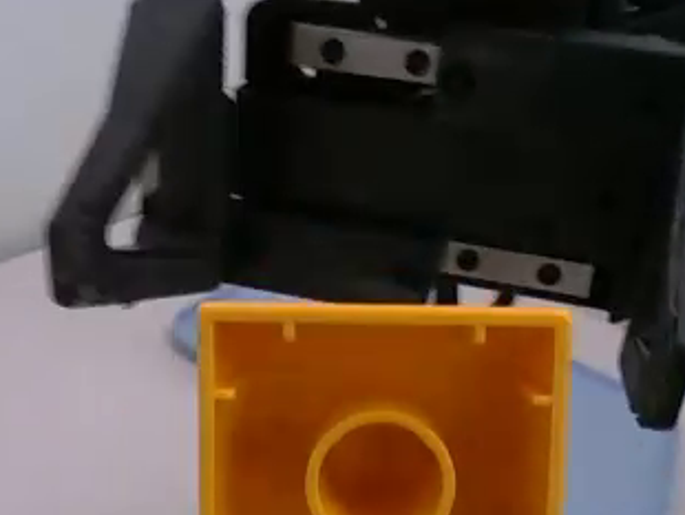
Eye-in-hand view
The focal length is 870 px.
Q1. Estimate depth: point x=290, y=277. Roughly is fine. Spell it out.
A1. Twenty-one centimetres.

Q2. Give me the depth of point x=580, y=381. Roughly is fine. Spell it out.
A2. Seventy-three centimetres.

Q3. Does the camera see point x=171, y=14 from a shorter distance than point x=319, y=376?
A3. Nope.

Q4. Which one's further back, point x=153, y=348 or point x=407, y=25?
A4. Point x=153, y=348.

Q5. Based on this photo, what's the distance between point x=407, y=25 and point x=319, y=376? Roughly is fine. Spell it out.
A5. Fourteen centimetres.

